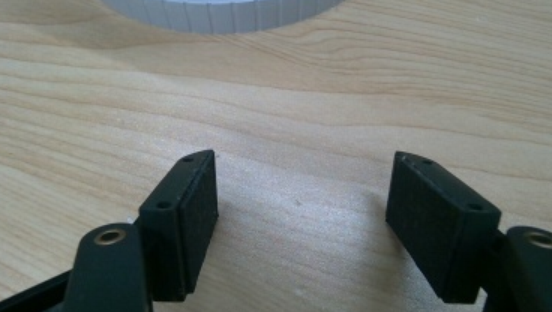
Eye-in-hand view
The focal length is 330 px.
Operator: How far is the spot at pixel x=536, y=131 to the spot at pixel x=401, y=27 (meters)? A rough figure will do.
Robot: 0.07 meters
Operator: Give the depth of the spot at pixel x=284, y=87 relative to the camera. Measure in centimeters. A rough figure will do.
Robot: 14 centimeters
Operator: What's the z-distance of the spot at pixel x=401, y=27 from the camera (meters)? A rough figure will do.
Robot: 0.16 meters
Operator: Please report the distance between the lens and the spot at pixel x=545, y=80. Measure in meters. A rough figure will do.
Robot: 0.14 meters
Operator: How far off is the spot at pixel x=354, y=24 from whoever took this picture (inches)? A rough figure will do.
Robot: 6 inches
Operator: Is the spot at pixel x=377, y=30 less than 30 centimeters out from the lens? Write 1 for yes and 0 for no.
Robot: 1
